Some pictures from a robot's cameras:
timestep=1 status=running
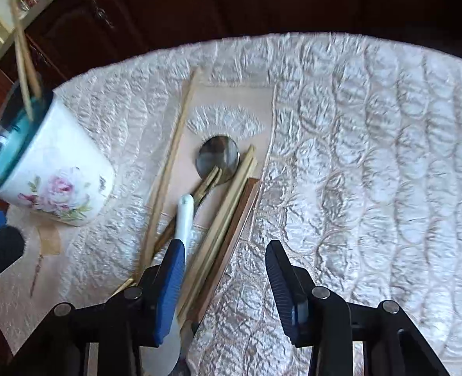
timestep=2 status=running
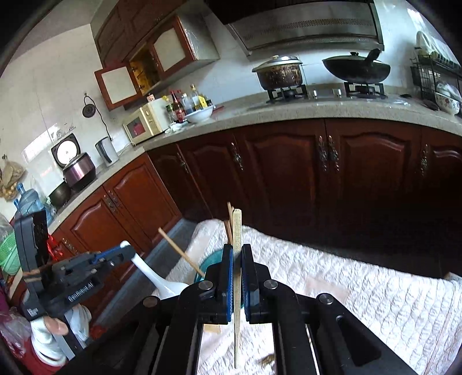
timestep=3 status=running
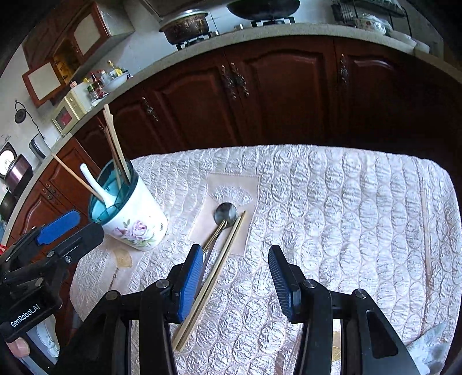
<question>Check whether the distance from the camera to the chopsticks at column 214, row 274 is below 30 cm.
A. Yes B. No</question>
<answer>A.</answer>
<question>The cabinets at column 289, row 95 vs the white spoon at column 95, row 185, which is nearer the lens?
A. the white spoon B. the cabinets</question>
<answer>A.</answer>
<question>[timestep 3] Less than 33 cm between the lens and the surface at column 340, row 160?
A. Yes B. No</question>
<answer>A.</answer>
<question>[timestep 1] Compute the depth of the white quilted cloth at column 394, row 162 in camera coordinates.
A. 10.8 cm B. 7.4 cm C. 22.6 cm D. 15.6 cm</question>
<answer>D.</answer>
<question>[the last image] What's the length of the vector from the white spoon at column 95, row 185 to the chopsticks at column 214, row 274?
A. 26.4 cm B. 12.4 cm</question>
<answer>A.</answer>
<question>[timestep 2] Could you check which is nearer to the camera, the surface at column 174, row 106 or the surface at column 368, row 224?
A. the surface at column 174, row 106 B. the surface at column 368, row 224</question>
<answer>B.</answer>
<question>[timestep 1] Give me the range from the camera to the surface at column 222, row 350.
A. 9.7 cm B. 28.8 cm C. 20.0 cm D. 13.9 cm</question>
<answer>D.</answer>
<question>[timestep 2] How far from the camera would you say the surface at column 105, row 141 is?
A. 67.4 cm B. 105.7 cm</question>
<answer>B.</answer>
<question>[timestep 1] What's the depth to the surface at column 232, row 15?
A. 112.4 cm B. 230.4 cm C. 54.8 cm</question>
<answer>C.</answer>
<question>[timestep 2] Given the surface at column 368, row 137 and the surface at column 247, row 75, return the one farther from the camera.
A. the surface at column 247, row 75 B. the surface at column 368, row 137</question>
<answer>A.</answer>
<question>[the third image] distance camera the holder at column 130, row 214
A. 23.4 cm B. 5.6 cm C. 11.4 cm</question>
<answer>A.</answer>
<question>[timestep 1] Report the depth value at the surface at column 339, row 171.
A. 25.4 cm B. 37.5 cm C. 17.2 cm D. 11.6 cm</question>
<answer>C.</answer>
